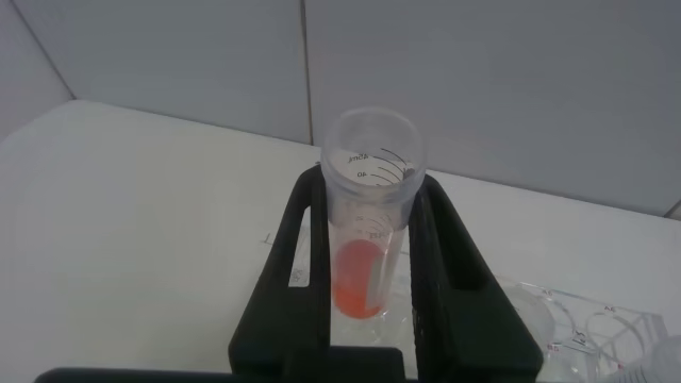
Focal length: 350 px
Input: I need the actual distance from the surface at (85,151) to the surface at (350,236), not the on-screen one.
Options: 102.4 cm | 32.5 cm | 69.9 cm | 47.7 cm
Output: 47.7 cm
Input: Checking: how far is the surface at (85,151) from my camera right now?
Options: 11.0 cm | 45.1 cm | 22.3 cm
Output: 45.1 cm
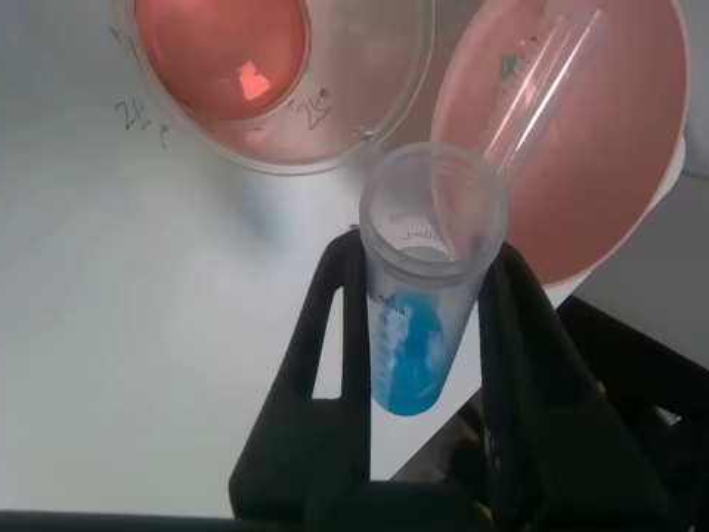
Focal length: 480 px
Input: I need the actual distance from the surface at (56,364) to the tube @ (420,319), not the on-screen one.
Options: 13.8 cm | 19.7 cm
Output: 19.7 cm
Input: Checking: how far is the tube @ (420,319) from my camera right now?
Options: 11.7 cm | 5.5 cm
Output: 11.7 cm
